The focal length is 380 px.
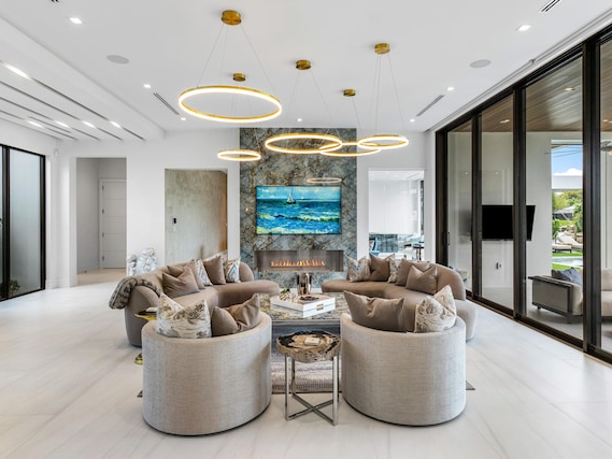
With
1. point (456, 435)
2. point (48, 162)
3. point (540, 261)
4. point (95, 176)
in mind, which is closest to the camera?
point (456, 435)

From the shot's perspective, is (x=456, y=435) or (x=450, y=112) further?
(x=450, y=112)

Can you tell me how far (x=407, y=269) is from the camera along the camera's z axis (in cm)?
569

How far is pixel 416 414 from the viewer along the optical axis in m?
2.58

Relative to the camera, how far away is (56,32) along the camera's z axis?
398 cm

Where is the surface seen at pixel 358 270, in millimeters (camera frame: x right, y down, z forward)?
(845, 655, 6156)

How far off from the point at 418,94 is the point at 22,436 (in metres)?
6.11

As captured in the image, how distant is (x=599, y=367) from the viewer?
3642 millimetres

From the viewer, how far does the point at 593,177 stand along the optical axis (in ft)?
13.1

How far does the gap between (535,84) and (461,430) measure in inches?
179

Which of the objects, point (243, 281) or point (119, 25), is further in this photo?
point (243, 281)

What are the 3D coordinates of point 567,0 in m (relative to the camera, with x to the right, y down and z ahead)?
(2.34, -2.05, 3.45)

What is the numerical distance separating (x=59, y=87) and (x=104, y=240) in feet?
23.2

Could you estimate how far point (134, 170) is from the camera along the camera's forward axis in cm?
838

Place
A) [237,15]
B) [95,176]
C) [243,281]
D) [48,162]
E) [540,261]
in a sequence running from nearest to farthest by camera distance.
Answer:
[237,15] < [540,261] < [243,281] < [48,162] < [95,176]

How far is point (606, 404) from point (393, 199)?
9440 mm

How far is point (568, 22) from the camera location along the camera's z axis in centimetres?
383

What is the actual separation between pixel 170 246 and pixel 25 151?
10.9ft

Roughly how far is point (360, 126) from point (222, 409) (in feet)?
22.2

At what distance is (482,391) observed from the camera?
3139 mm

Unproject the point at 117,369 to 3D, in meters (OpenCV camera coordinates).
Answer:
(-1.80, 1.34, 3.67)

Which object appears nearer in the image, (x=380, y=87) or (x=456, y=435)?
(x=456, y=435)

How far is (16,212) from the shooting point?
287 inches
